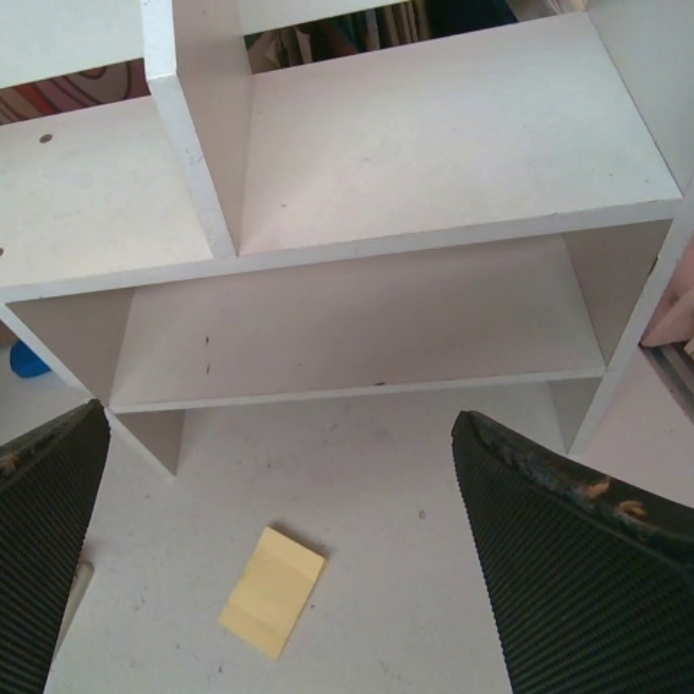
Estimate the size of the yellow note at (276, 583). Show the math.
True span ≈ 7.5 cm
Opposite edges: (247, 641), (297, 543)
Span in the image = √((297 - 247)² + (641 - 543)²) = 110 px
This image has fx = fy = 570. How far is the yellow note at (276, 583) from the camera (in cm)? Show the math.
Depth = focal length × true span / span in the image = 570 × 7.5 / 110 = 38.9 cm
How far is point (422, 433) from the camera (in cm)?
45.9
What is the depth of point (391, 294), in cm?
38.7
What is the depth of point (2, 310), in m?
0.299
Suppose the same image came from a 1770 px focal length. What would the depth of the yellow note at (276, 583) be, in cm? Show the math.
Depth = focal length × true span / span in the image = 1770 × 7.5 / 110 = 120.7 cm
